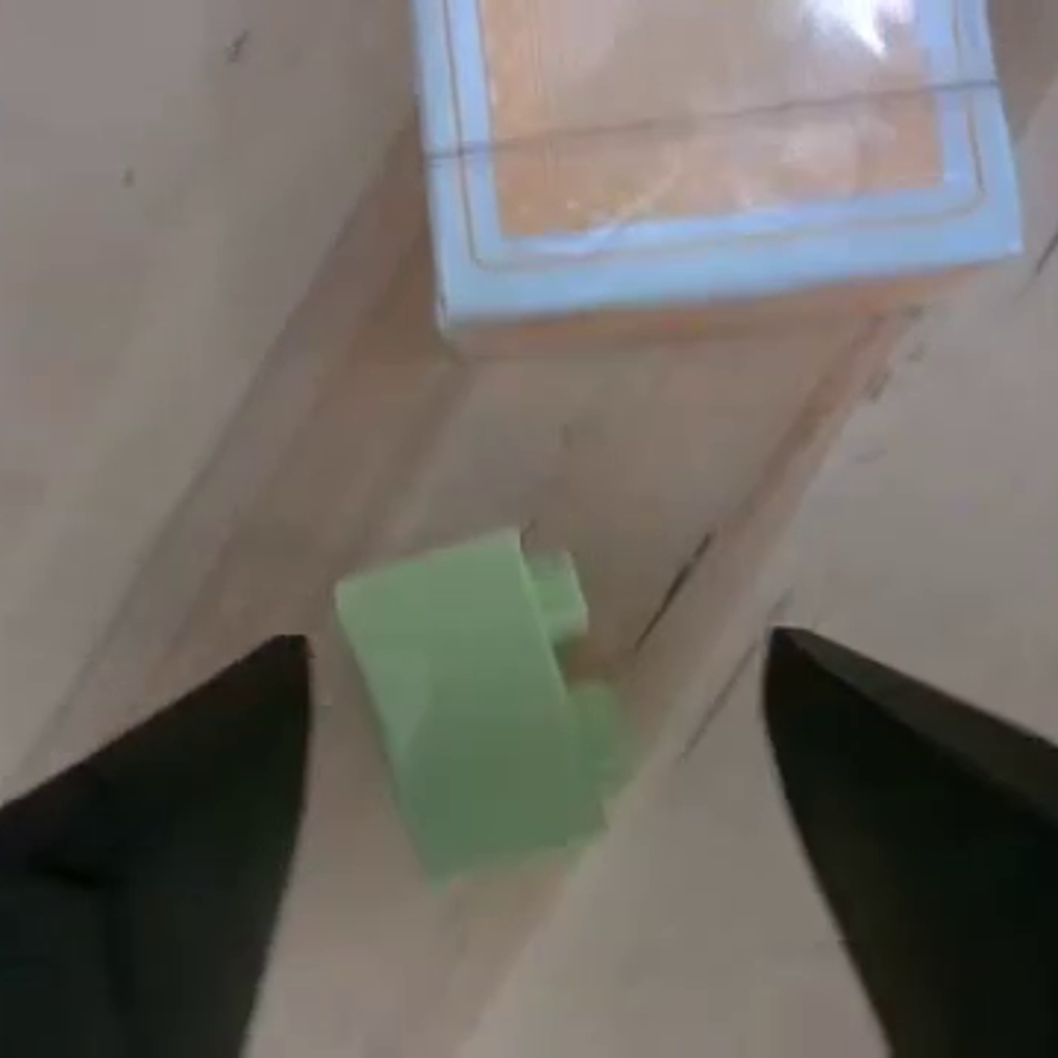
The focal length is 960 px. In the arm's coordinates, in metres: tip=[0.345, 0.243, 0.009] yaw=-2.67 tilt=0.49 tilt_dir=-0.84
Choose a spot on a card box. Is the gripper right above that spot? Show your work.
Card box: at (709, 148)
Going straight down, the gripper lands at: (559, 686)
Offset right in the picture ≈ 0.018 m
Offset up in the picture ≈ 0.062 m
Picture right, in the arm's axes = (cos(yaw), sin(yaw)) = (cos(-2.67), sin(-2.67)) = (-0.891, -0.454)
Picture up, in the arm's axes = (-sin(yaw), cos(yaw)) = (0.454, -0.891)
Move = offset right * picture right + offset up * picture up = 0.018 * (-0.891, -0.454) + 0.062 * (0.454, -0.891) = (0.012, -0.063) m
Goal = tip + move = (0.345, 0.243) + (0.012, -0.063) = (0.357, 0.180) m
Distance to move = sqrt(0.012^2 + (-0.063)^2) = 0.064 m
Lined up (within 0.02 m)? 0.064 >= 0.02, so no
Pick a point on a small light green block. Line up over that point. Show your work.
Small light green block: at (480, 706)
Going straight down, the gripper lands at: (559, 686)
Offset right in the picture ≈ -0.008 m
Offset up in the picture ≈ -0.002 m
Picture right, in the arm's axes = (cos(yaw), sin(yaw)) = (cos(-2.67), sin(-2.67)) = (-0.891, -0.454)
Picture up, in the arm's axes = (-sin(yaw), cos(yaw)) = (0.454, -0.891)
Move = offset right * picture right + offset up * picture up = -0.008 * (-0.891, -0.454) + (-0.002) * (0.454, -0.891) = (0.006, 0.005) m
Goal = tip + move = (0.345, 0.243) + (0.006, 0.005) = (0.351, 0.248) m
Distance to move = sqrt(0.006^2 + 0.005^2) = 0.008 m
Lined up to begin with (within 0.02 m)? 0.008 < 0.02, so yes
